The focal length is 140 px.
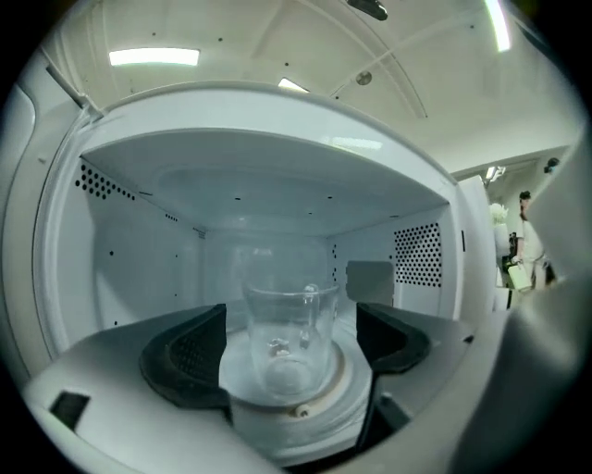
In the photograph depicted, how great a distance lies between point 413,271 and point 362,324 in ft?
0.378

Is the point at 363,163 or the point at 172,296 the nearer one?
the point at 363,163

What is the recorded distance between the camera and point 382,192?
0.095 m

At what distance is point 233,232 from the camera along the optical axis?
282 millimetres

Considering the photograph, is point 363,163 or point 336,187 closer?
point 363,163

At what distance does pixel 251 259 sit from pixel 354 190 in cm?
25.2

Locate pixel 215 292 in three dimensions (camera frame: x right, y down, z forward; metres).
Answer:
(-0.166, 0.115, 0.260)

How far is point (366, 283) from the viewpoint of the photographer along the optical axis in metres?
0.204

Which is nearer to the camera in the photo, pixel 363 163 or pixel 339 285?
pixel 363 163

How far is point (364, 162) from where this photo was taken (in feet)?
0.210

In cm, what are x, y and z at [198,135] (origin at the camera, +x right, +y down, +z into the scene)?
(-4.2, -4.4, 4.5)

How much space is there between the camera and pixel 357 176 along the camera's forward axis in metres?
0.078

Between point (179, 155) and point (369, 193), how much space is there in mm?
139

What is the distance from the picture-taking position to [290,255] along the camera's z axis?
1.034 feet

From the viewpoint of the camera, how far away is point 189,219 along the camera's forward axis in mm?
194

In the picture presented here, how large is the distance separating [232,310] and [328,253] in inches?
9.96

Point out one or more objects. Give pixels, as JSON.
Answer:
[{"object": "white turntable", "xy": [294, 400]}, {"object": "clear glass cup", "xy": [287, 334]}]

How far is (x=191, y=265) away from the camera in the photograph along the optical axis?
0.221 metres
